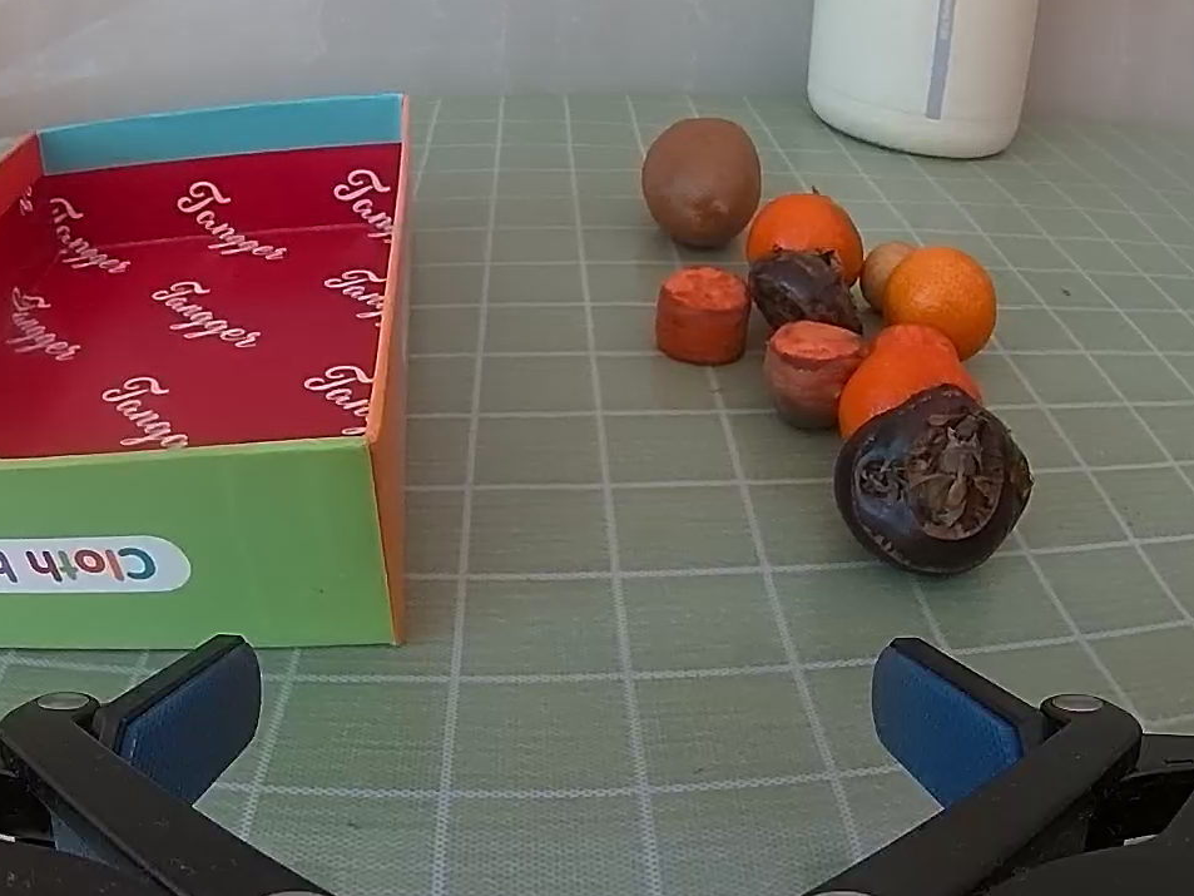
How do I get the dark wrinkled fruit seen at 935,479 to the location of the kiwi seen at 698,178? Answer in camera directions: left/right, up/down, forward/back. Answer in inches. left: 1.3, then up: 4.0, then forward: 5.5
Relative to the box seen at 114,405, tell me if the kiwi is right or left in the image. right
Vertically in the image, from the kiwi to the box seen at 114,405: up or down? down
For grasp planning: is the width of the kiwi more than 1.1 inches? yes
